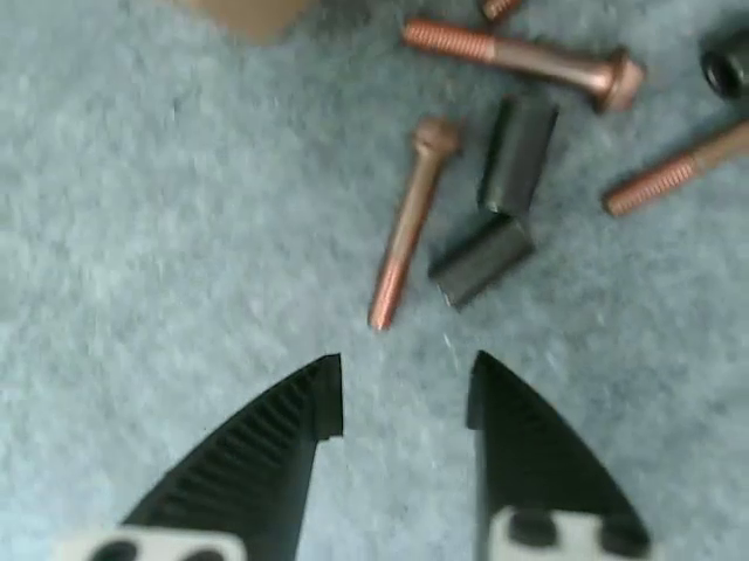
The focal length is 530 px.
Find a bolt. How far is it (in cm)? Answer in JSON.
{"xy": [405, 228], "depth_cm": 18.0}
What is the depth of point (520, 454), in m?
0.094
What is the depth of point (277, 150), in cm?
18.5
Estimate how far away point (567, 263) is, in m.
0.188
